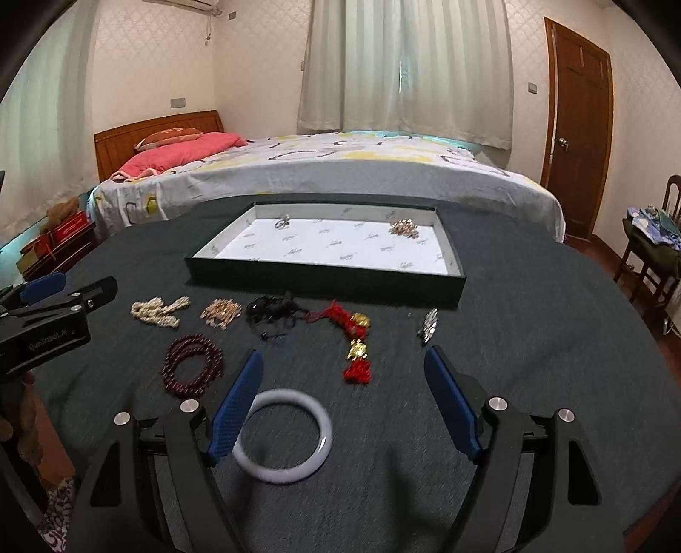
(1) What distance is point (206, 171) from the camera at? Give it in centimetres. Leave out the unit.
Solution: 72.6
(2) Which has the larger depth value, point (408, 248) or point (388, 428)?
Solution: point (408, 248)
(3) Tell me which of point (204, 253) and point (374, 464) is more distant from the lens.
Solution: point (204, 253)
(4) how far away is point (435, 249) from point (388, 428)
Give it in centimetres. Leave out the unit.
Solution: 26.8
